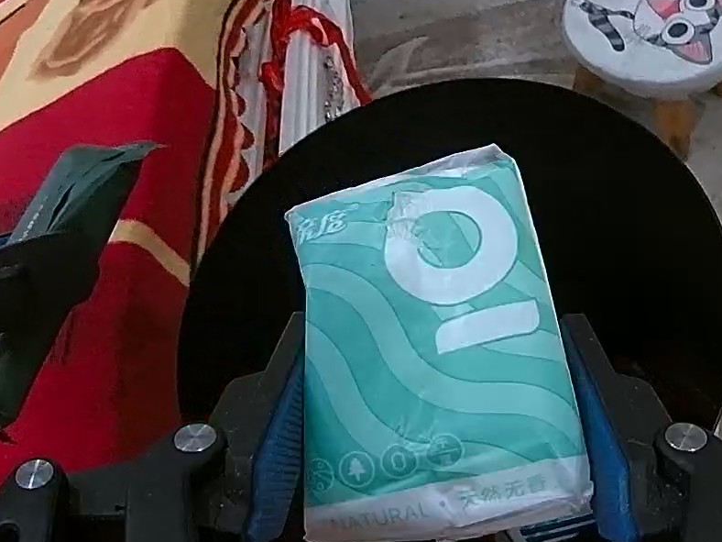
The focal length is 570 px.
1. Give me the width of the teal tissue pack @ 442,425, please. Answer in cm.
About 4.7 centimetres across.
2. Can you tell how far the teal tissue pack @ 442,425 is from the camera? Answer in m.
0.088 metres from the camera.
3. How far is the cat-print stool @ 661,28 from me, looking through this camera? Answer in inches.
25.8 inches.
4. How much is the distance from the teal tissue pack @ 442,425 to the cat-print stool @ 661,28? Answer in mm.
682 millimetres
